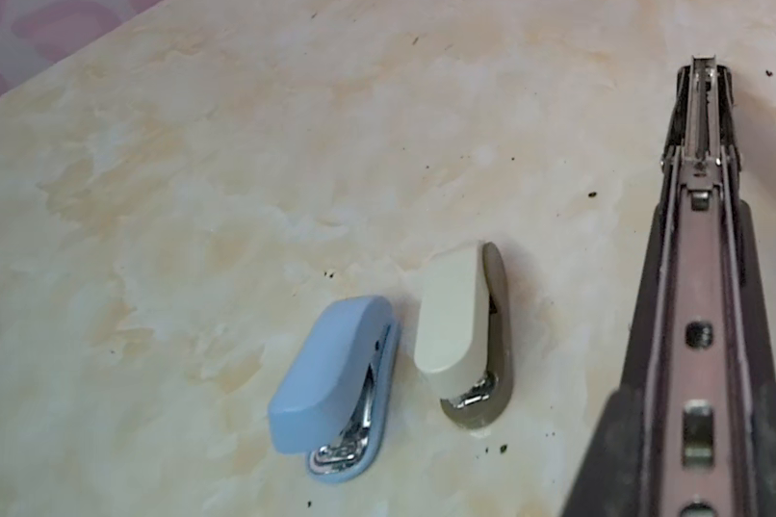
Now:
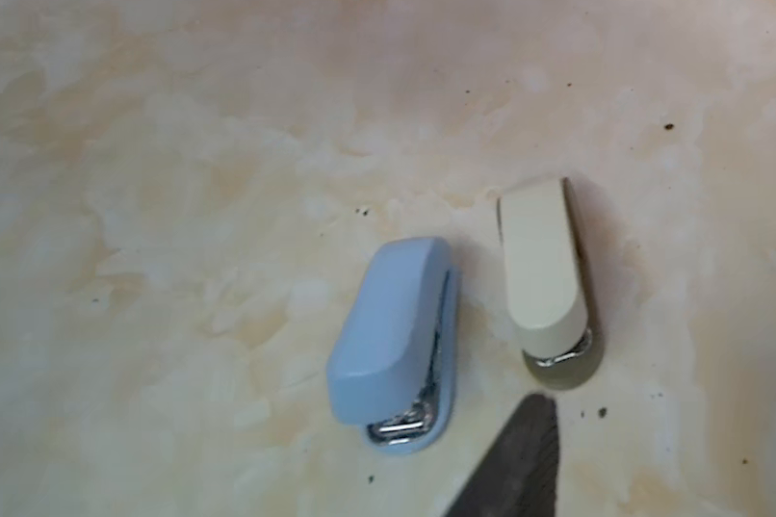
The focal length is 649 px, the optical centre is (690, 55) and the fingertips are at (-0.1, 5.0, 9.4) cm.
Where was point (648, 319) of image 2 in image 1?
[552, 367]
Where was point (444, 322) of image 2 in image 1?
[379, 369]
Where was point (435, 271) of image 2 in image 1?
[372, 325]
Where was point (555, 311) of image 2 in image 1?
[450, 358]
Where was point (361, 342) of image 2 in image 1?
[297, 384]
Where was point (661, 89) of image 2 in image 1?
[591, 160]
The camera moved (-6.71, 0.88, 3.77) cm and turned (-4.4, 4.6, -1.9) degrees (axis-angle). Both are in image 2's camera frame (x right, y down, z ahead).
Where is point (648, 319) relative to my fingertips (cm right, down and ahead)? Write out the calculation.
Same point in image 1: (552, 367)
Lens distortion: small
Corrected for the turn = (552, 367) rotated by (4.4, -4.6, 1.9) degrees = (493, 308)
Disparity in x = 493 - 648 = -155 px
Pixels from centre = 493 - 690 = -197 px
Depth = (focal length × move right - pixels from centre × move ahead) / disparity = (649 × (-6.71) - (-197) × 3.77) / (-155) = (-4354.79 - (-742.69)) / (-155) = -3612.1 / (-155) = 23.3 cm
Right of the camera ≈ -1.5 cm
Down from the camera ≈ 8.9 cm
Offset = (right, down, depth) - fingertips = (-1.5, 8.9, 23.3) - (-0.1, 5.0, 9.4) = (-1.4, 3.9, 13.9) cm
Would closing now pinch that exact spot? no
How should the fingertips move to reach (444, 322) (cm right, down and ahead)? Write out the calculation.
Same point in image 1: (379, 369)
Lens distortion: small
Corrected for the turn = (379, 369) rotated by (4.4, -4.6, 1.9) degrees = (314, 310)
Disparity in x = 314 - 444 = -130 px
Pixels from centre = 314 - 690 = -376 px
Depth = (focal length × move right - pixels from centre × move ahead) / disparity = (649 × (-6.71) - (-376) × 3.77) / (-130) = (-4354.79 - (-1417.52)) / (-130) = -2937.27 / (-130) = 22.6 cm
Right of the camera ≈ -8.6 cm
Down from the camera ≈ 8.7 cm
Offset = (right, down, depth) - fingertips = (-8.6, 8.7, 22.6) - (-0.1, 5.0, 9.4) = (-8.5, 3.7, 13.2) cm
Would closing now pinch that exact spot? no
